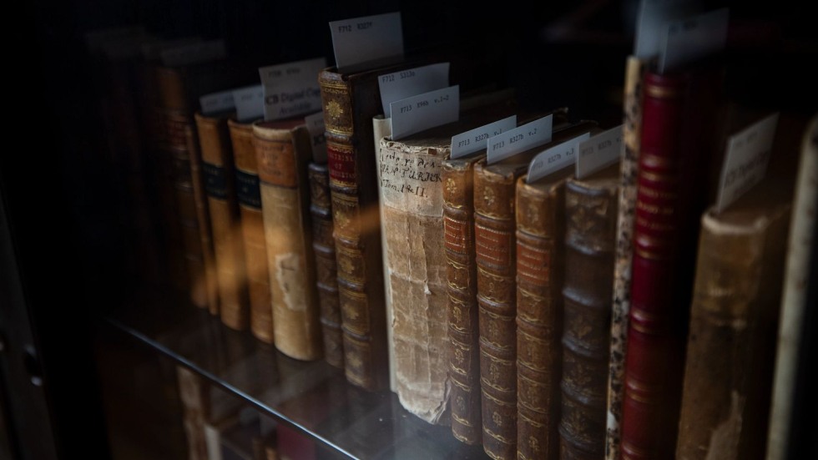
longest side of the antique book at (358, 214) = 21.6 cm
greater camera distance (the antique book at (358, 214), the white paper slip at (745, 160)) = the antique book
